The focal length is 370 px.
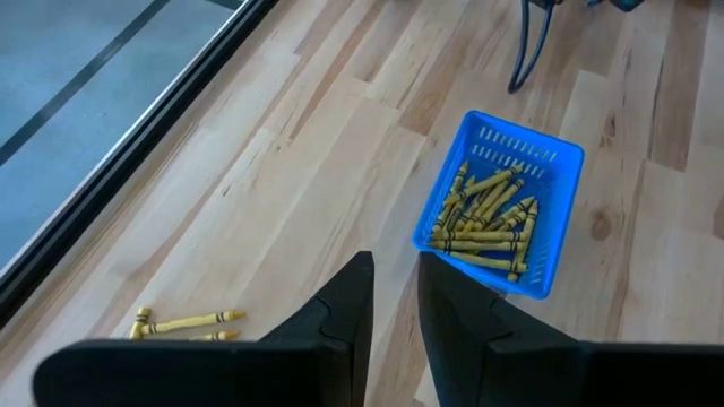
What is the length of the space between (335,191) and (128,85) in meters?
1.706

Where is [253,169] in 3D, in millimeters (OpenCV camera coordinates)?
(-121, -41, 401)

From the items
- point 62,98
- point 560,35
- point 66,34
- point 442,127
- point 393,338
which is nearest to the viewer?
point 393,338

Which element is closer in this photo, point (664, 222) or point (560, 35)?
point (664, 222)

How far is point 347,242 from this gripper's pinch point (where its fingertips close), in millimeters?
256

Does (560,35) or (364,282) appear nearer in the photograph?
(364,282)

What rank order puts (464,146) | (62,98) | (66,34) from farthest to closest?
(66,34) → (62,98) → (464,146)

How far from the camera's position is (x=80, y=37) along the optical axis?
177.3 cm

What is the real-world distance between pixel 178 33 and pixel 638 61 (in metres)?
1.940

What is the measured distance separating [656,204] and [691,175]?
0.187ft

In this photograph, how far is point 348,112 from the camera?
431 millimetres

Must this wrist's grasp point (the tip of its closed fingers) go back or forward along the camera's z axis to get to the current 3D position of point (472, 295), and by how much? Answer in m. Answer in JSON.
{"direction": "back", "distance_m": 0.034}

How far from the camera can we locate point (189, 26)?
70.61 inches

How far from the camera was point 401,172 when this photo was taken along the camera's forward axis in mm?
396

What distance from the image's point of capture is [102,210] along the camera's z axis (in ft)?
1.257

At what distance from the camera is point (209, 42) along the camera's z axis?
0.460 metres

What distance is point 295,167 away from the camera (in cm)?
40.1

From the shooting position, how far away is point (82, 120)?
1.556 metres

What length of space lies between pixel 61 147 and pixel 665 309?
6.395 feet

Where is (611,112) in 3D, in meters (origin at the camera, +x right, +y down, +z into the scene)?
(0.288, -0.110, 0.422)

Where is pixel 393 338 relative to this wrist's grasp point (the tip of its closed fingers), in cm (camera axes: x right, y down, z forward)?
(1.5, 9.8, 21.5)

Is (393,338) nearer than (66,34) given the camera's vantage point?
Yes

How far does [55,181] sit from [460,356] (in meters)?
1.837

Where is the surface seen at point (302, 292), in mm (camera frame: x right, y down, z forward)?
(-58, 80, 344)

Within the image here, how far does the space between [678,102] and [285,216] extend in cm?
47.2

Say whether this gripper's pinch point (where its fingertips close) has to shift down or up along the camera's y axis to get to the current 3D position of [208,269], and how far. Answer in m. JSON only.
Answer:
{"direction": "down", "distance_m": 0.042}

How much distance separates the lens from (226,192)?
390 mm
